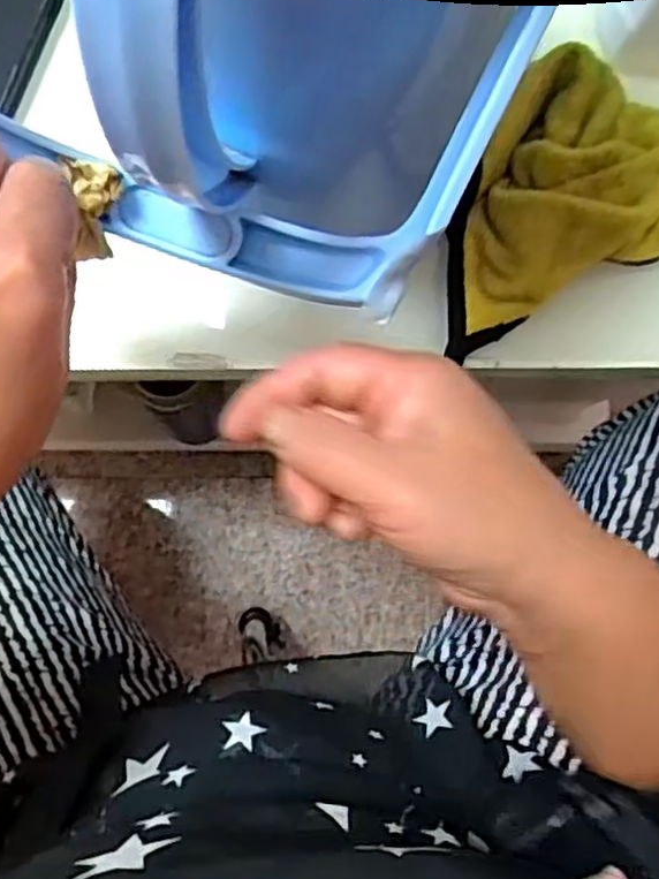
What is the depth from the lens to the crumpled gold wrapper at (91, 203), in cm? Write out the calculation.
Opposite edges: (88, 161), (103, 260)
Actual span across the view ≈ 3.7 cm
Span in the image = √((103 − 88)² + (260 − 161)²) = 100 px
Focal length ≈ 790 px
Depth = focal length × actual span / span in the image = 790 × 3.7 / 100 = 29.2 cm
